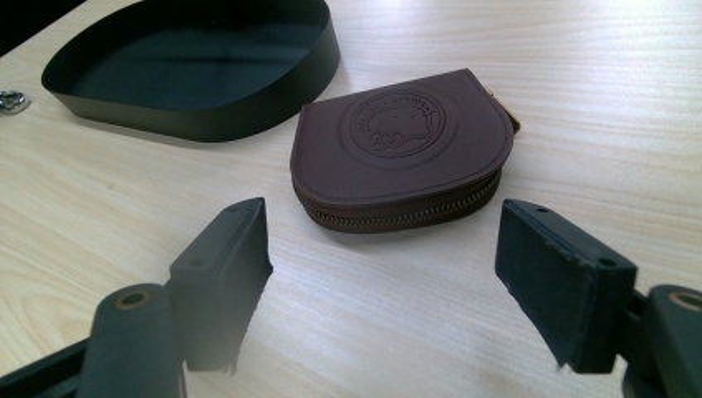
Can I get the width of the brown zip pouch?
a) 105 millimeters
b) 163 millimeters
a
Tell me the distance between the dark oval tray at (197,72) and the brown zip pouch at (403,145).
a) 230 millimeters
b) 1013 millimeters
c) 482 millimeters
a
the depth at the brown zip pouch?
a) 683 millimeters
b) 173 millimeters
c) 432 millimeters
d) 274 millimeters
b
